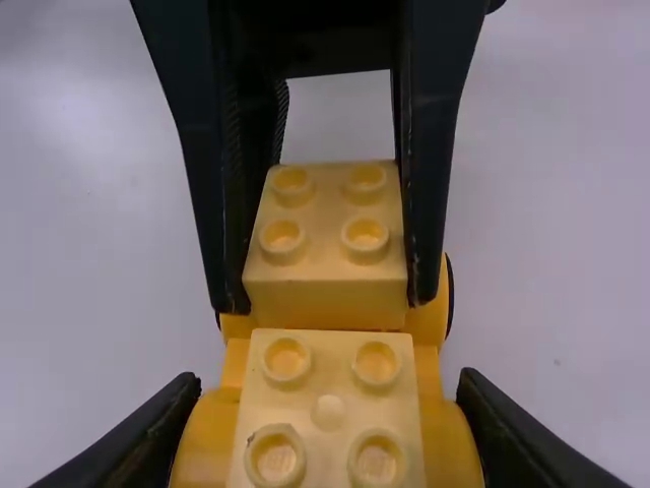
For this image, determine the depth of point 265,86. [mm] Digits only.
113
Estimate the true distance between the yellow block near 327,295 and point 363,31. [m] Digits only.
0.076
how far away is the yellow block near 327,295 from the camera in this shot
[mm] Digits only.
74
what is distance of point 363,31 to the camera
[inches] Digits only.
4.2
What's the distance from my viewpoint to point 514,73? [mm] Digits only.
223
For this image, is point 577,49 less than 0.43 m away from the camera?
Yes.
